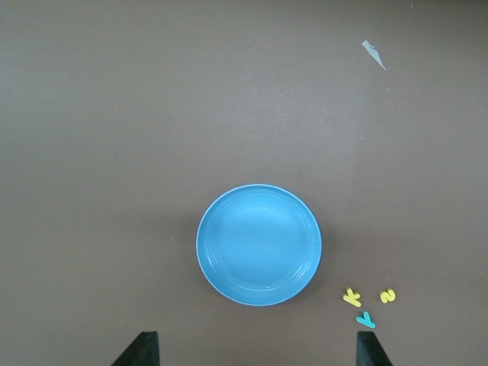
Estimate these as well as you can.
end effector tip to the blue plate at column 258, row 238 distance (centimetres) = 39
